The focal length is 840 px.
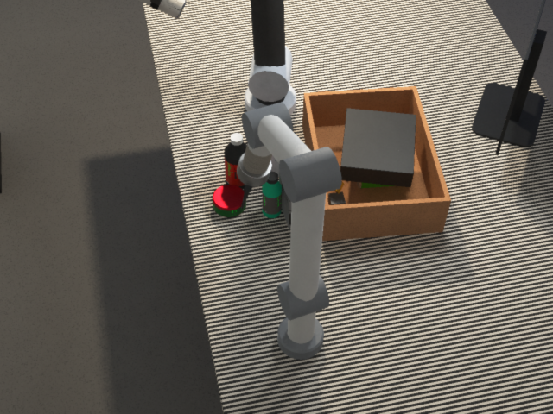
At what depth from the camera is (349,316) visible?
1.900 m

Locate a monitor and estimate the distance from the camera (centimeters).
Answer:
(522, 110), 232.4 centimeters

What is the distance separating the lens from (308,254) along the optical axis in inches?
61.62

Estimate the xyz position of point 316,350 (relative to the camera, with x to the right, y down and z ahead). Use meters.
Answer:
(0.087, 0.312, 1.820)

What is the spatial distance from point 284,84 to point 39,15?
6.477ft

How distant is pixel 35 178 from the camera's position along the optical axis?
10.292 ft

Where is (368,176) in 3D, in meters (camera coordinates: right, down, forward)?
(0.224, -0.075, 2.036)

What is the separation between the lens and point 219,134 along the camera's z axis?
2268 millimetres

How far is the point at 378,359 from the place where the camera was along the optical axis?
183.0 cm

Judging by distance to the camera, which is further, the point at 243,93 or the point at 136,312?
the point at 136,312

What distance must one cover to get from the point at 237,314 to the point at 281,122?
19.45 inches

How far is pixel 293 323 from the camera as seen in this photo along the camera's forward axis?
176.4cm

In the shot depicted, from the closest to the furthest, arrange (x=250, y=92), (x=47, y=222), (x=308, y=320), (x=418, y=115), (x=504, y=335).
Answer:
(x=308, y=320), (x=504, y=335), (x=418, y=115), (x=250, y=92), (x=47, y=222)

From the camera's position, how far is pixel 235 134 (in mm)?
2042

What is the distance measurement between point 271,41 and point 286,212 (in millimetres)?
441

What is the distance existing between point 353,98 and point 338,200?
313mm

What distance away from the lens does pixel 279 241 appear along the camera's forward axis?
2.036 meters

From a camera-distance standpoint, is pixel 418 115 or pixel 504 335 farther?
pixel 418 115

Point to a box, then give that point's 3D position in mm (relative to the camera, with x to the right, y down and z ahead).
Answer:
(378, 147), at (251, -145, 2054)
